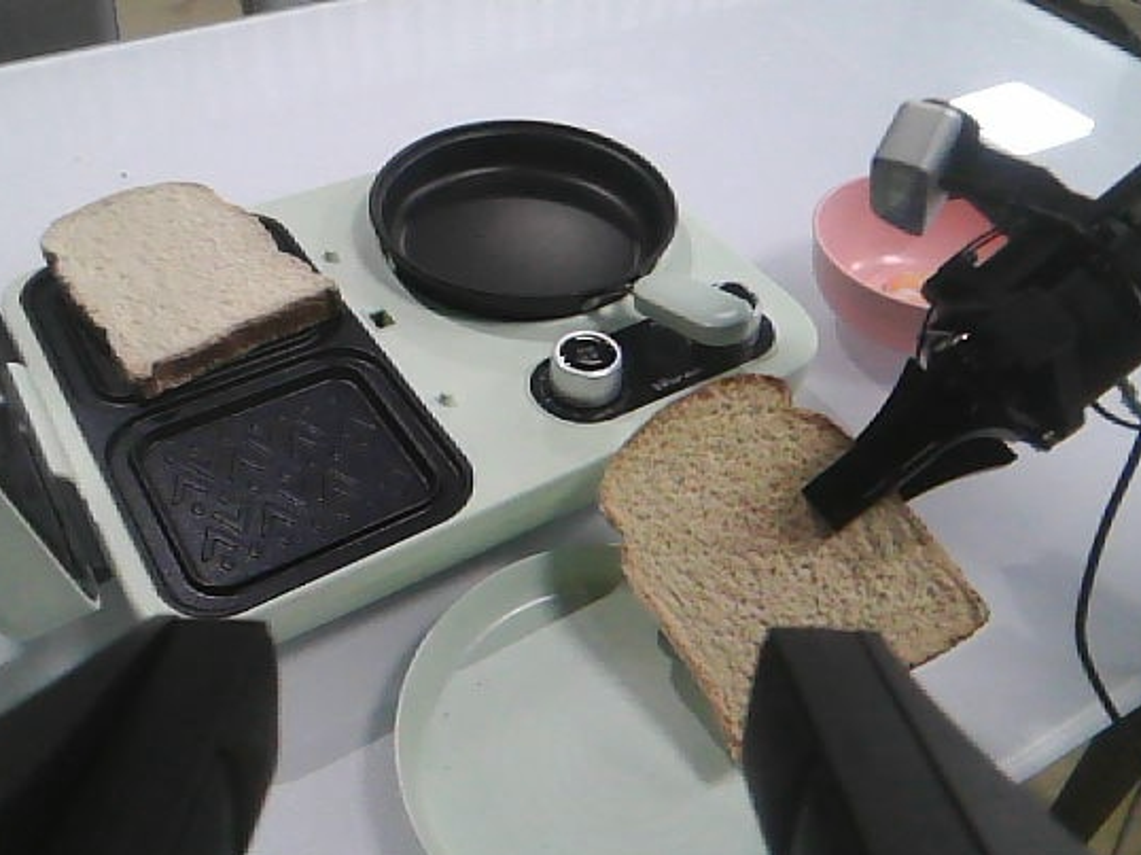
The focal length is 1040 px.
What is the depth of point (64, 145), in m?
0.729
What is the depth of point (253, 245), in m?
0.530
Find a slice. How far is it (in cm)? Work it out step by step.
Location: (172, 270)
Edges: (87, 315), (269, 233)
Size in pixels = sqrt((269 - 87)**2 + (315 - 233)**2) = 200 px
Physical size ~ 9.9 cm
Depth = focal length * physical size / size in pixels = 1040 * 9.9 / 200 = 51.5 cm
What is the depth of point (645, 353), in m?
0.505
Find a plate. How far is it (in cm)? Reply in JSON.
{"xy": [577, 805], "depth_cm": 40.7}
